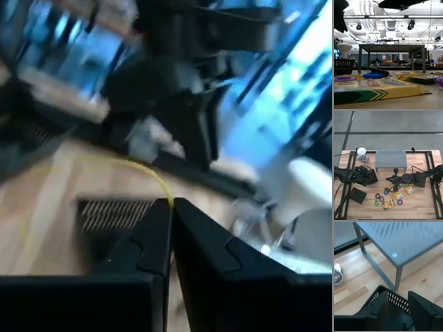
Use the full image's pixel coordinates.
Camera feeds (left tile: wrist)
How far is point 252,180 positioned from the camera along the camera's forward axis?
0.709 metres

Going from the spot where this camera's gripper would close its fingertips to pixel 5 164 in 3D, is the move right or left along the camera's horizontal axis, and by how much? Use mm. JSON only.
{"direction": "left", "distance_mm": 195}

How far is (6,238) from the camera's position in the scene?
31.8cm

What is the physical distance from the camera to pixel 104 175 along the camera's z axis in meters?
0.486

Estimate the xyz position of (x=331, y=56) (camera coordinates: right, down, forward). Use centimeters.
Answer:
(228.8, -151.5, 426.0)

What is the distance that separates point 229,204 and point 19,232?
409 millimetres

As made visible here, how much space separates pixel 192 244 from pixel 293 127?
4846mm

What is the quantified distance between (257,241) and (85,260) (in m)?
0.299

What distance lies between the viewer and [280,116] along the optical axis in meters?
4.606

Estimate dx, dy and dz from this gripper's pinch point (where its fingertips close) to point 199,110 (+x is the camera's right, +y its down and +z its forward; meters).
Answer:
(0.024, -0.065, 0.147)

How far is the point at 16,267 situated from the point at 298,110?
16.122 ft

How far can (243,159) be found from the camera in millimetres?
3089

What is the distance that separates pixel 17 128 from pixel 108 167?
6.21 inches

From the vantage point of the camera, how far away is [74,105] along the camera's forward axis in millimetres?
615

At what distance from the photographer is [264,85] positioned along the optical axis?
4660mm

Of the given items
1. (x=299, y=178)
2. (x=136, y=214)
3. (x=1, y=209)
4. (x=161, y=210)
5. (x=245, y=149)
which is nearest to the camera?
(x=161, y=210)

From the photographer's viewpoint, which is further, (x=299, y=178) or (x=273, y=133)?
(x=273, y=133)

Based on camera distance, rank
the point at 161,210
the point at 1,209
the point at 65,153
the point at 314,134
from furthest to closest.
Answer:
the point at 314,134, the point at 65,153, the point at 1,209, the point at 161,210

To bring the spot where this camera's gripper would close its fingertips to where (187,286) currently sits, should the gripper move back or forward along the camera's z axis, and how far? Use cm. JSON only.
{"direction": "back", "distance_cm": 2.5}

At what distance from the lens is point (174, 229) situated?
9.1cm

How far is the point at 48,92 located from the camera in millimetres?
604

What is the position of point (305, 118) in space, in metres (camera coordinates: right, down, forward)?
(2.024, -0.691, 4.472)

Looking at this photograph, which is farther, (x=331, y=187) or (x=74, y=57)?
(x=74, y=57)

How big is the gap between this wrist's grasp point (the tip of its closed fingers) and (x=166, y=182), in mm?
450

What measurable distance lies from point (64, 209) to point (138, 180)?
0.531 ft

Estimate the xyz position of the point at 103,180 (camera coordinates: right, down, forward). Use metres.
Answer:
(-0.100, 0.024, 0.476)

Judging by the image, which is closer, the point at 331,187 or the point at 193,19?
the point at 193,19
